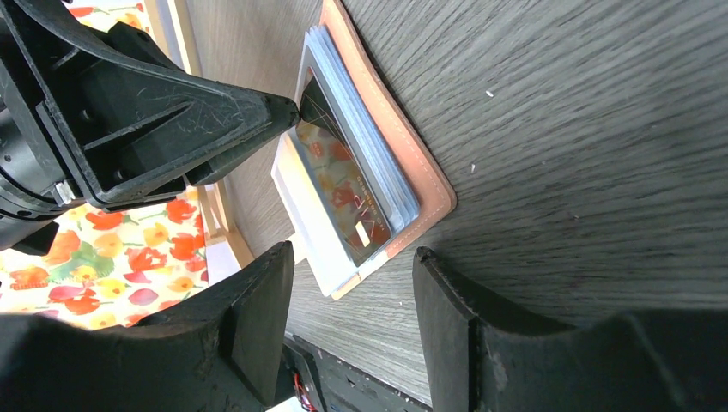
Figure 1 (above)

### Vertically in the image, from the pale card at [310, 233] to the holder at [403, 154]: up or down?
up

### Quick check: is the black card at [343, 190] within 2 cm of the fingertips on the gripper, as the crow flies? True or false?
false

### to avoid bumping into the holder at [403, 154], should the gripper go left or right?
left

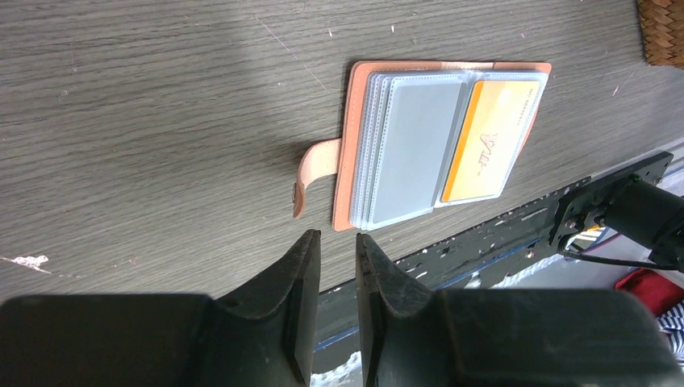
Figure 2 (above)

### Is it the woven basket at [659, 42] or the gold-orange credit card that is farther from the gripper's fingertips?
the woven basket

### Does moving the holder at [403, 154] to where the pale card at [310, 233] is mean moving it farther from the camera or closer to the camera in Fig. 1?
farther

